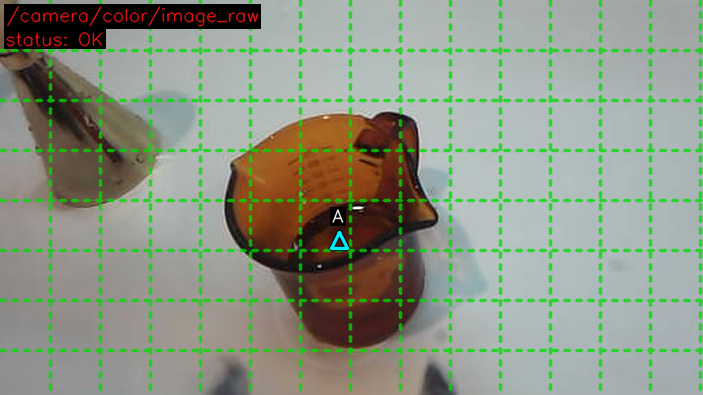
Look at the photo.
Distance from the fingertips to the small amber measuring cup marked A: 5.4 in.
